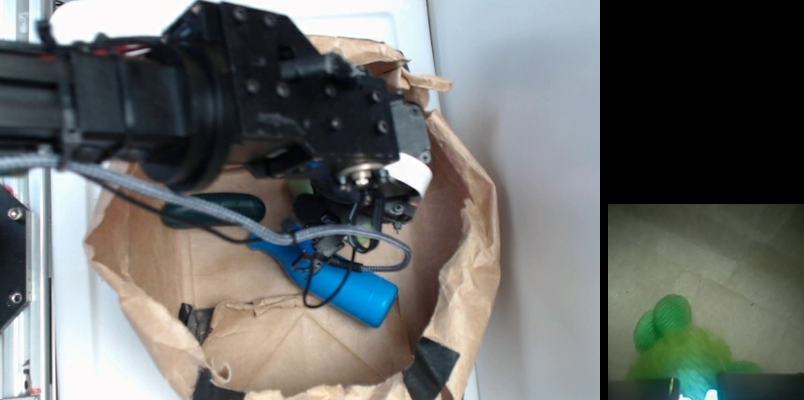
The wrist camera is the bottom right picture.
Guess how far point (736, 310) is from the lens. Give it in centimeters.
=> 9.3 centimeters
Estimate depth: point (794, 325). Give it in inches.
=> 3.6 inches
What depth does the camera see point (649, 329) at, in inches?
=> 3.4 inches
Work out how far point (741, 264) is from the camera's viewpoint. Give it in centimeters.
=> 9.2 centimeters
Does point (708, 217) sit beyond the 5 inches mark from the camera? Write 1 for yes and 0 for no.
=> 0
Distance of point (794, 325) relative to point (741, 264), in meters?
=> 0.032 meters
